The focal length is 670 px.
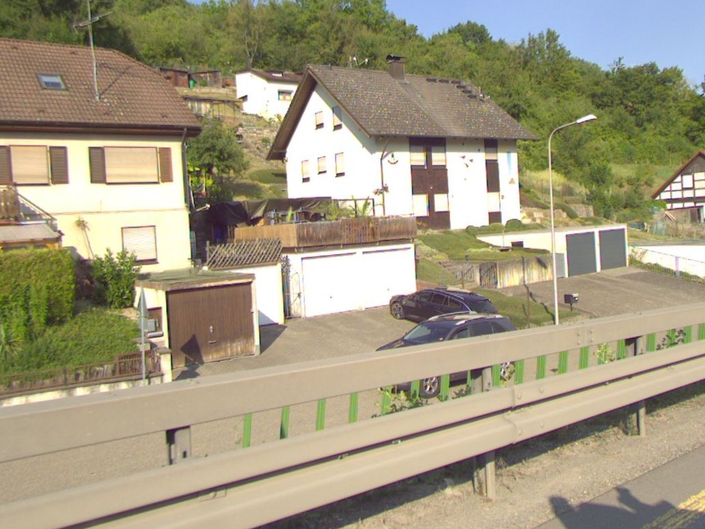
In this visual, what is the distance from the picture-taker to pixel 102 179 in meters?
23.0

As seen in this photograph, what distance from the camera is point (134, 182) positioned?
2370 cm

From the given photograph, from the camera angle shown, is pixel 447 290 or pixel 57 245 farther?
pixel 447 290

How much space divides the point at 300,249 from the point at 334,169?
53.1ft

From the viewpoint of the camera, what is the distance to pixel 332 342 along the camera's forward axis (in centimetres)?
2271

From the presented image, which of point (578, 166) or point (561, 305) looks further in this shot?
point (578, 166)

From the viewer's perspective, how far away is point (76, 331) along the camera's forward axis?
1864 centimetres

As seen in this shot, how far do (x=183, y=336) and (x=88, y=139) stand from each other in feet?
26.2

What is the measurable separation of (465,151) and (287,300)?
19.5 metres

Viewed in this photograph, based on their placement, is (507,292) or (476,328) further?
(507,292)

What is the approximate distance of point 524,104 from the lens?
79.1 meters

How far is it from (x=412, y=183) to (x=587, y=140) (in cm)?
4289

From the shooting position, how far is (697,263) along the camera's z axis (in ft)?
122

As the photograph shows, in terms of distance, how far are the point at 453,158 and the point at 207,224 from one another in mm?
15876

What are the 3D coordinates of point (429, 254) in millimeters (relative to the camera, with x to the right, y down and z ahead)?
(4038, -494, 35416)

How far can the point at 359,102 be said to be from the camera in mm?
39147

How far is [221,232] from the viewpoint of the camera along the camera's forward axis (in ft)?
109

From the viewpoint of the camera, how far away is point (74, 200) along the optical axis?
22558 millimetres

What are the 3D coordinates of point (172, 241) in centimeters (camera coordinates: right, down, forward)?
(-658, -83, 2462)

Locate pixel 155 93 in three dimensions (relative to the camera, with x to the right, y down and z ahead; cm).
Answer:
(-751, -627, 2543)

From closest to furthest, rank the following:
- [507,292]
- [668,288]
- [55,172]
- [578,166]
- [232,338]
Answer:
[232,338]
[55,172]
[507,292]
[668,288]
[578,166]

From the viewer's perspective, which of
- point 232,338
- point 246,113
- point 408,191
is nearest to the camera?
point 232,338

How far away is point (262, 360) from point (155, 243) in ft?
22.5
